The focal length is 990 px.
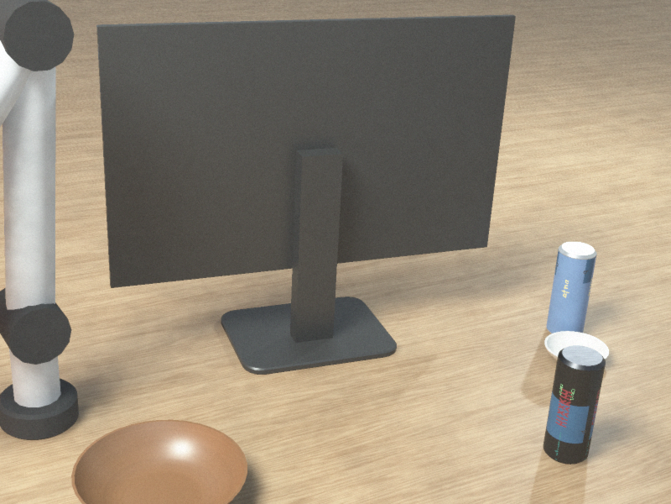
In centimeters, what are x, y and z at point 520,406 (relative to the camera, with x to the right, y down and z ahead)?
(23.6, 19.7, 126.7)

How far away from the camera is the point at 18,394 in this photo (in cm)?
114.7

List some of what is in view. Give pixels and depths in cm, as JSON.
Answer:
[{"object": "monitor", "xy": [299, 160], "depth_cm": 126.7}, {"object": "can", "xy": [574, 404], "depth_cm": 112.2}]

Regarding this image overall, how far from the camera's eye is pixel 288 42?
121.2 centimetres

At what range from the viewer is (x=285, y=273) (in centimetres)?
158.3

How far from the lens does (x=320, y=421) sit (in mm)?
1215

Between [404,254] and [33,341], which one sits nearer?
[33,341]

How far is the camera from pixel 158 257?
1271 mm

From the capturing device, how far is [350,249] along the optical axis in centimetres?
136.4

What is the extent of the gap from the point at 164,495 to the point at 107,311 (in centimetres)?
43.8

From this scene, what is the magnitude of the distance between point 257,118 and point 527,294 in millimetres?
562

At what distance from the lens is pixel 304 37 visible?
1216mm

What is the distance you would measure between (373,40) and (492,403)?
1.590 feet

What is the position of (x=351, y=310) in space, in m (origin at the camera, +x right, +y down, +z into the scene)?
(0.023, 0.086, 1.459)

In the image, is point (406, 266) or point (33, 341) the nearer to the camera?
point (33, 341)

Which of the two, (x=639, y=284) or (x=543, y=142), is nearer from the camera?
(x=639, y=284)

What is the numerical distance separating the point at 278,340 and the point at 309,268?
0.118 meters

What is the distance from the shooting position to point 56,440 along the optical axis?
115.3 cm
